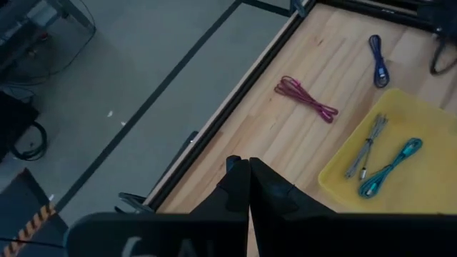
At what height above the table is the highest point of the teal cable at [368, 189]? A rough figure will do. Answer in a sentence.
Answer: Its top is 2 cm up.
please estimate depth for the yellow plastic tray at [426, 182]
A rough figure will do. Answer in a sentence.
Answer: The depth is 44 cm.
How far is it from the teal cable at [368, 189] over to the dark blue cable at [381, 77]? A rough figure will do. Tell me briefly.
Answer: Just about 27 cm.
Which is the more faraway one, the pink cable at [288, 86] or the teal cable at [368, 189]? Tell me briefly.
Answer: Probably the pink cable.
